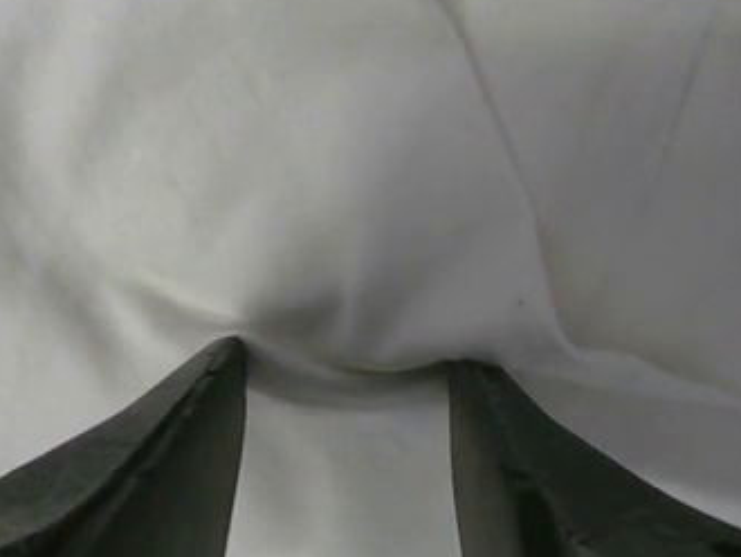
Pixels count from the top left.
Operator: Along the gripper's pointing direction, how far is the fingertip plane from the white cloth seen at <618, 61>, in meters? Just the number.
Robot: 0.023
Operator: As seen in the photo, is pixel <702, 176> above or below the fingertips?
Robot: above
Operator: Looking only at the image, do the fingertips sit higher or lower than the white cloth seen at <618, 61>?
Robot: lower
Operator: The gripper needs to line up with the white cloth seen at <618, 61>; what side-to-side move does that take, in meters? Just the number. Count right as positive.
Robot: 0.041
